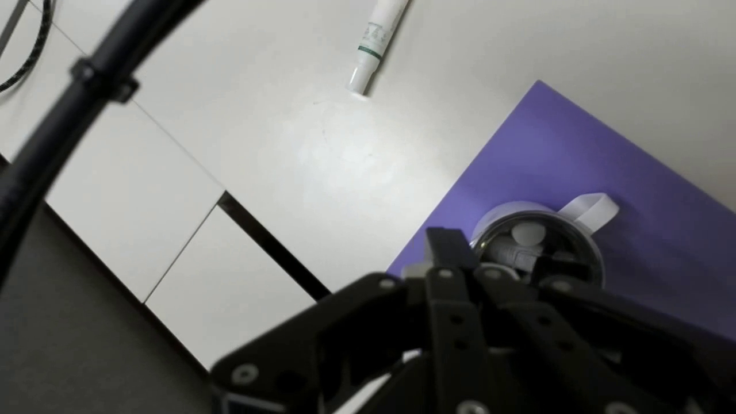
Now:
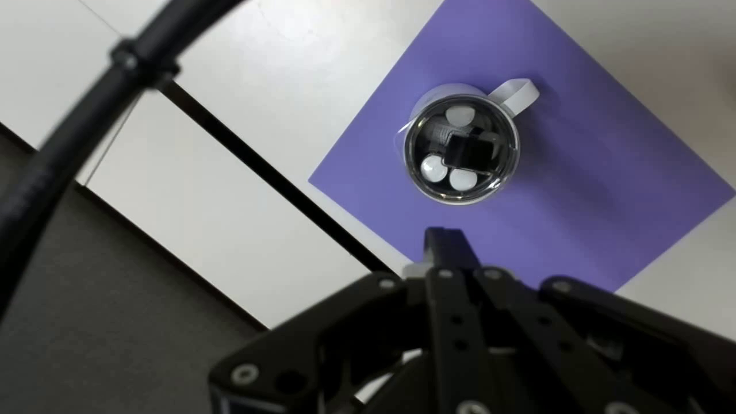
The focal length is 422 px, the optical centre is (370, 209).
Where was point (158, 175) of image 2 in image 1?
[215, 294]
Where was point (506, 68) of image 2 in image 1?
[576, 185]
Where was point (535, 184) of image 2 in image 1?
hidden
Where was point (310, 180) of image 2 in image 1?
hidden
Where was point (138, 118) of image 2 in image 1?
[204, 237]
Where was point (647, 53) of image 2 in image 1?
out of view
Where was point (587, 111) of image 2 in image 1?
[679, 230]
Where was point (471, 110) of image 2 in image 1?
[541, 228]
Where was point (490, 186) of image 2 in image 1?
hidden
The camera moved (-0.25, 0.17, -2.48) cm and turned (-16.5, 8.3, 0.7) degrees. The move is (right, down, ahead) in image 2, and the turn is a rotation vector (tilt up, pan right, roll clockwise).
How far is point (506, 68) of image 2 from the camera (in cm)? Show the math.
Match in image 1: (576, 185)
Lens distortion: small
With the camera's turn undone = (576, 185) rotated by (16.5, -8.3, -0.7) degrees = (513, 60)
Disparity in y = 60 - 68 = -8 px, too small to triangulate
Depth by eye ≈ 37.9 cm
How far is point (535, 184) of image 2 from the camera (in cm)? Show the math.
Match in image 1: hidden, so can't triangulate
Depth by eye ≈ 41.7 cm
